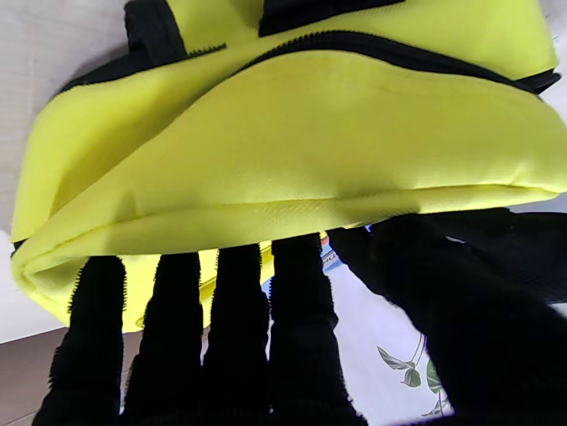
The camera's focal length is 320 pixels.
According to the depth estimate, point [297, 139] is 3.9 in from the camera.
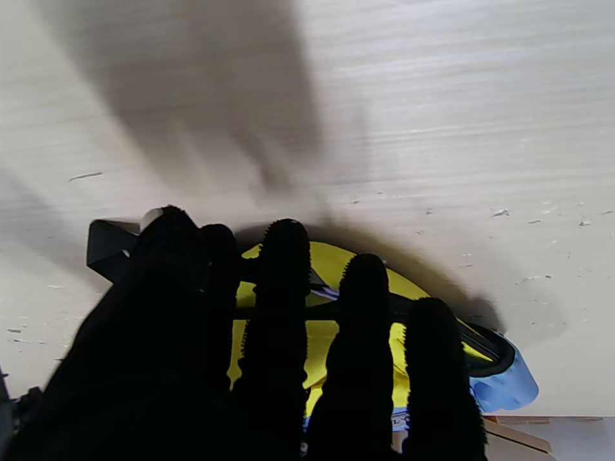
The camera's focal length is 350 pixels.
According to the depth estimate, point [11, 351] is 17.2 in from the camera.
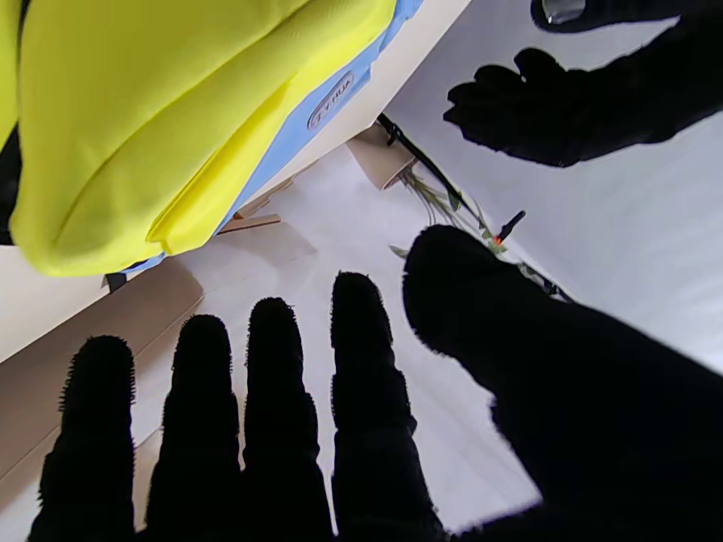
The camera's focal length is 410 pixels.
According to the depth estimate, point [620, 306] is 43.3 in from the camera.
